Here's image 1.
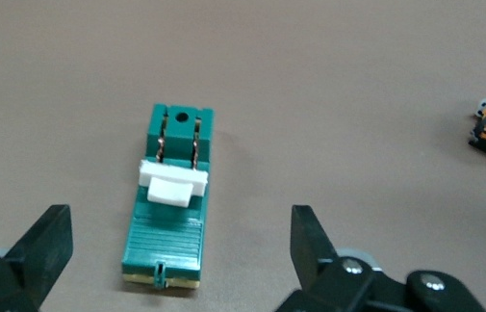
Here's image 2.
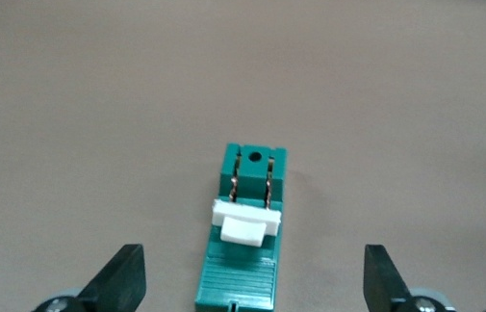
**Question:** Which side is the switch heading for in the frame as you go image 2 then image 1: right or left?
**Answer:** left

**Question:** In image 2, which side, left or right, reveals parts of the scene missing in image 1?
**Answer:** left

